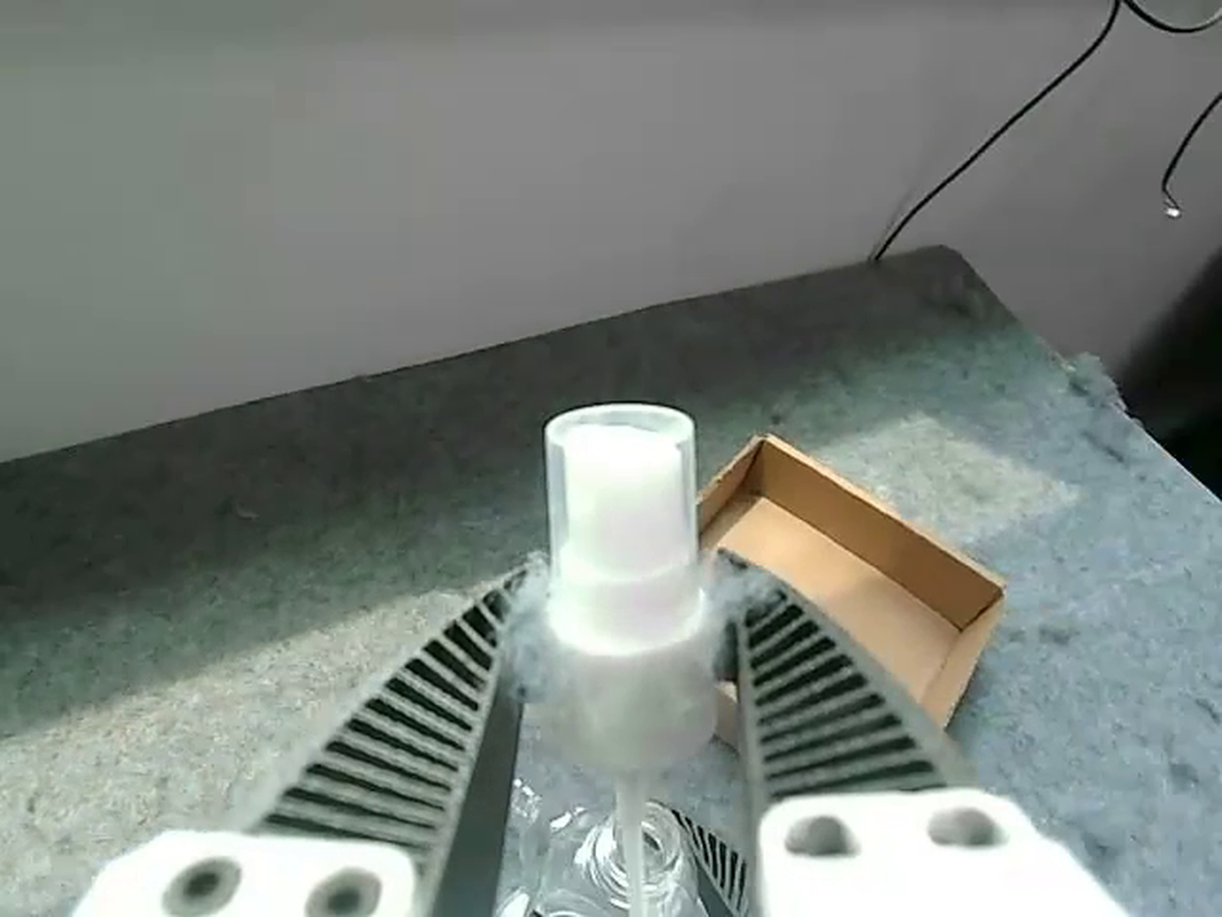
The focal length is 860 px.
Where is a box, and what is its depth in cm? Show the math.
Location: (902, 591)
Opposite edges: (727, 469), (978, 658)
Size in pixels = √((978 - 727)² + (658 - 469)²) = 314 px
Physical size ≈ 16.1 cm
Distance from the camera = focal length × physical size / size in pixels = 860 × 16.1 / 314 = 44.1 cm
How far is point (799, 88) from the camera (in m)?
0.53
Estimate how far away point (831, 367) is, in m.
0.61
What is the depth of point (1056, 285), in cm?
92.2
